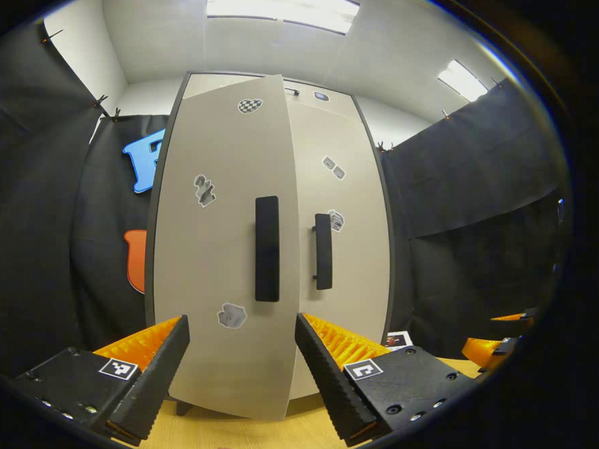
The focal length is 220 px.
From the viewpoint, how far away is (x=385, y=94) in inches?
66.90

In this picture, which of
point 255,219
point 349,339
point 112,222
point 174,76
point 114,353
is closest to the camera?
point 114,353

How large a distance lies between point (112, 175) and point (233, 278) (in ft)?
2.663

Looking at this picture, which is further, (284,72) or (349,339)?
(284,72)

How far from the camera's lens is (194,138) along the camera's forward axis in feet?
1.106

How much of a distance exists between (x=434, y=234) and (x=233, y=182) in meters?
1.164

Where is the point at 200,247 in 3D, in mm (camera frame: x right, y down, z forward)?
(-145, 39, 294)

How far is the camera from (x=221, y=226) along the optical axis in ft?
0.983

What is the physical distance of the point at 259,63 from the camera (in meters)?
1.190

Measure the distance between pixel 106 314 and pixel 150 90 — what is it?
1.799 metres

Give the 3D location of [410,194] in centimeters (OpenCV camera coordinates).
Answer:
(67.4, -19.5, 116.5)

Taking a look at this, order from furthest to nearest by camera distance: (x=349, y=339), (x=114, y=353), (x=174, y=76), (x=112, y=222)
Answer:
(x=174, y=76) > (x=112, y=222) > (x=349, y=339) > (x=114, y=353)

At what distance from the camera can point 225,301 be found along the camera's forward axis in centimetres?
27.3

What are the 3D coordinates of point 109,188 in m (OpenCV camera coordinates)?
(-0.741, -0.171, 0.606)

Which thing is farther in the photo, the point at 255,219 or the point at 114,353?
the point at 255,219

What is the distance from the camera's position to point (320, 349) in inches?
3.94

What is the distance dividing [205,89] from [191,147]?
243 mm

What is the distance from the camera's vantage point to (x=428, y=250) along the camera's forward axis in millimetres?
1094

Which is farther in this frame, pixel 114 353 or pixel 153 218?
pixel 153 218

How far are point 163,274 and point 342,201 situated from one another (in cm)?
35.4

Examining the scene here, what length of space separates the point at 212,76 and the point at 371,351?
2.256 ft

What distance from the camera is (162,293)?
27.5 centimetres

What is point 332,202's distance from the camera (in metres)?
0.399
